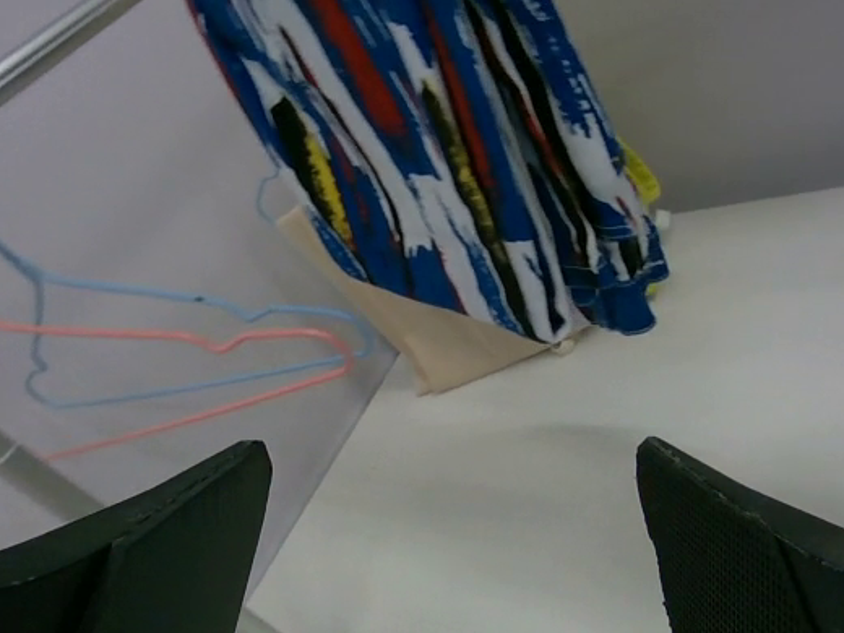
Would the gripper still be short of the cloth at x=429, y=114 after advancing 10 centimeters in the direction it points? yep
Do we move right or left to line up with the cloth? left
